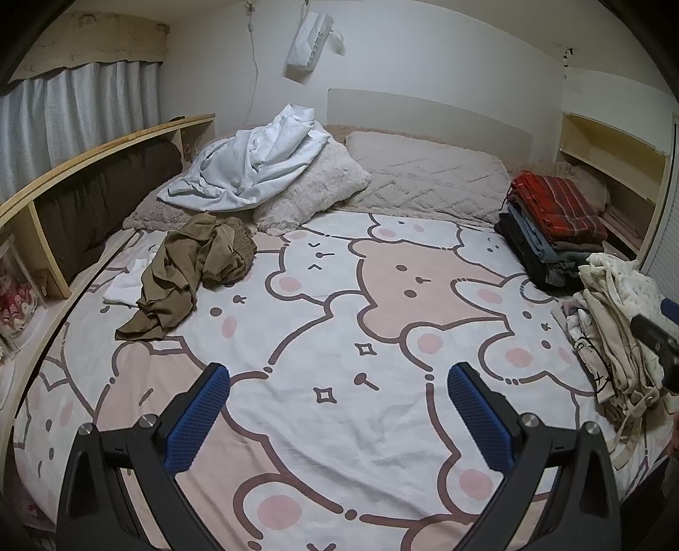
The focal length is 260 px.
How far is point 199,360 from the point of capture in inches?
13.41

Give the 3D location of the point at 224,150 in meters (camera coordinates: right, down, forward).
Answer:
(-0.335, -0.413, 0.648)

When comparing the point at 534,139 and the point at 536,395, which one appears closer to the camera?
the point at 536,395

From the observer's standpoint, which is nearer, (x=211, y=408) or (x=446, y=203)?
(x=211, y=408)

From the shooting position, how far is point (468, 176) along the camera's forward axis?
77.0 centimetres

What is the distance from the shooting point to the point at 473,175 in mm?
772

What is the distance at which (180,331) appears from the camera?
37.8 centimetres

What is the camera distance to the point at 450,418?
285mm

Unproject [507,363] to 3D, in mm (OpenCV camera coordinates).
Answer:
(280, 123, 349)

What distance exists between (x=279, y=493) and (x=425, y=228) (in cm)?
70.3

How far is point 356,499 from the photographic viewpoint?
0.208m

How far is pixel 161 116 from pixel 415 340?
1.521 m

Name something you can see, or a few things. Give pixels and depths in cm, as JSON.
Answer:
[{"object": "olive garment", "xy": [191, 271], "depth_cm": 41.9}, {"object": "bedspread", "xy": [340, 339], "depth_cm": 39.5}]

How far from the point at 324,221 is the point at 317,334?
39.8 cm

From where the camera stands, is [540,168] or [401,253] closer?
[401,253]

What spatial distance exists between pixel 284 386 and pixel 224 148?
27.46 inches

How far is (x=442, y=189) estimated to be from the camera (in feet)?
2.485

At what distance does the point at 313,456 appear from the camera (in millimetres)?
248
